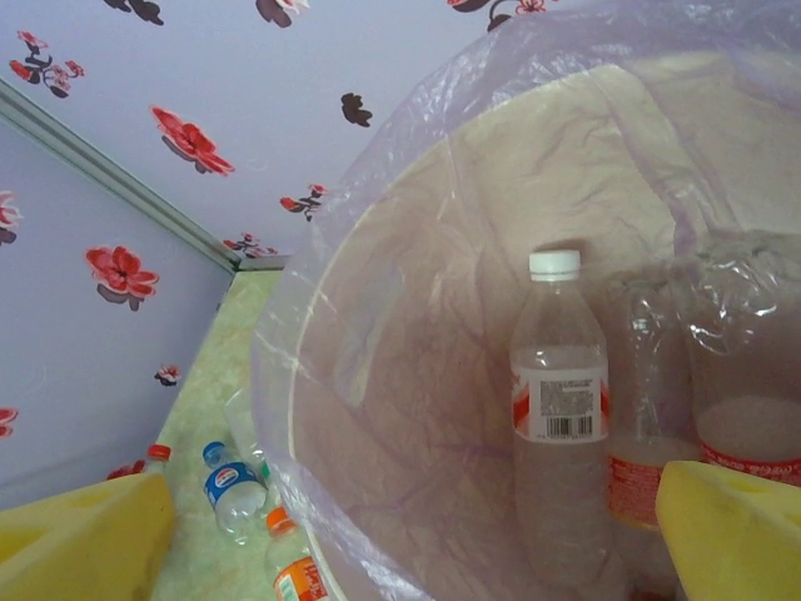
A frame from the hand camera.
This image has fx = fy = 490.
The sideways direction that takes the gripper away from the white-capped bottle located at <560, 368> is left.
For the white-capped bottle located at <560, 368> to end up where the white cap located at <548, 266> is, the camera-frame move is 0.2 inches left, 2.6 inches up and 0.2 inches forward.
